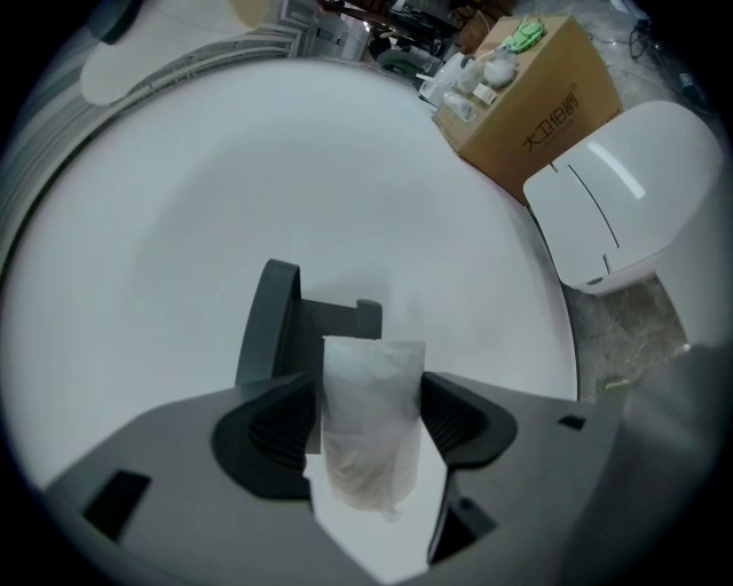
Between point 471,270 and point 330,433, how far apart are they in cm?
32.2

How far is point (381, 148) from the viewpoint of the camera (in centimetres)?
31.8

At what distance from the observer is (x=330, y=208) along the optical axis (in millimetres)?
238

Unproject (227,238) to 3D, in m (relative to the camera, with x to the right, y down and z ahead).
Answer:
(-0.171, -0.065, 0.173)

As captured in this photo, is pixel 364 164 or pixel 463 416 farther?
pixel 364 164

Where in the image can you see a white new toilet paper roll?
(369, 424)

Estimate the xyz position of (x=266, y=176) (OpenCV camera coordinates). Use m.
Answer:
(-0.159, -0.181, 0.220)

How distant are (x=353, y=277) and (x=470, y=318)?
0.211 meters

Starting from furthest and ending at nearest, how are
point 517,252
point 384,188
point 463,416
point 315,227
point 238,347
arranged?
point 517,252 → point 384,188 → point 315,227 → point 238,347 → point 463,416

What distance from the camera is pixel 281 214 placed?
0.687 feet

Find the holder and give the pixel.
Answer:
(274, 332)

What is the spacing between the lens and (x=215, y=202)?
17.9cm

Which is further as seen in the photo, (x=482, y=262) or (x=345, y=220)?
(x=482, y=262)

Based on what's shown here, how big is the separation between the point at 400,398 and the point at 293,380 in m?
0.054

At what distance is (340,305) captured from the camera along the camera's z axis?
0.200 meters

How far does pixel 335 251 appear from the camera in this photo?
0.219 m

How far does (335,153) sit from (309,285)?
280mm

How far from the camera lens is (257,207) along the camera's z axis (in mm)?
199

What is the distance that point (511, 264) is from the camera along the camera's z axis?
0.338 m
